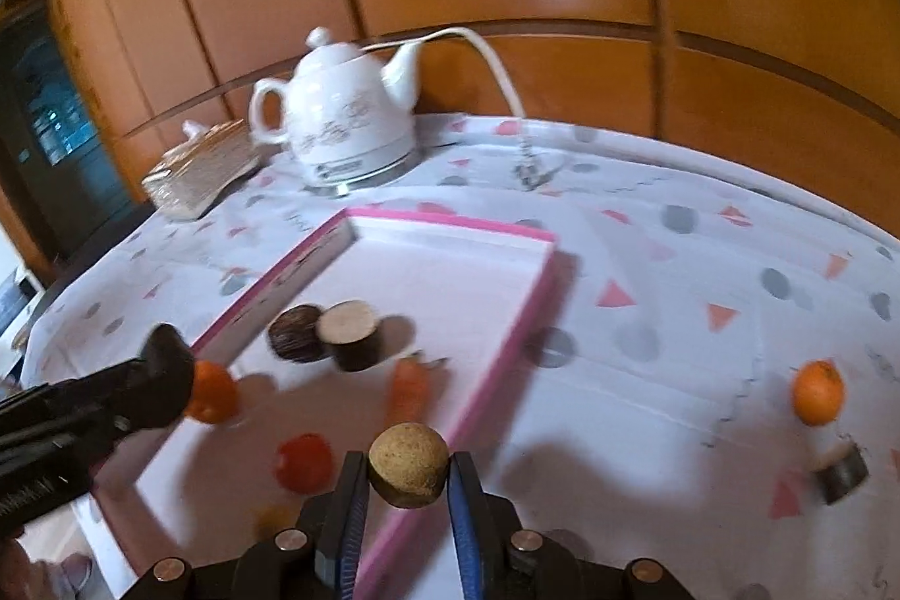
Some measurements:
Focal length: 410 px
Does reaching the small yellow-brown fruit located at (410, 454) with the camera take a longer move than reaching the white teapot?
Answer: No
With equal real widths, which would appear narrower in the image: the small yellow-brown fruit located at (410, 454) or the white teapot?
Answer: The white teapot
